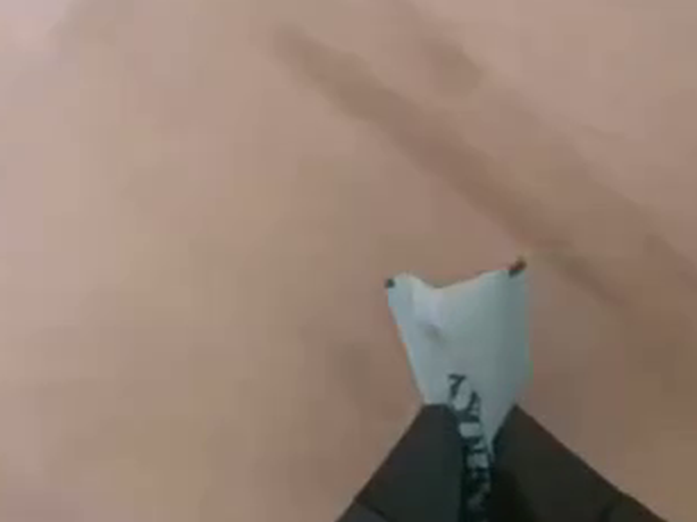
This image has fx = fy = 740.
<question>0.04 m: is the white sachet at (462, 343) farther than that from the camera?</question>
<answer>yes</answer>
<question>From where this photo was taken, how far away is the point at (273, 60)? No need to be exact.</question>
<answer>0.12 m</answer>
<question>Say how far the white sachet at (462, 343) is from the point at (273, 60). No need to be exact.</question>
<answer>0.05 m</answer>
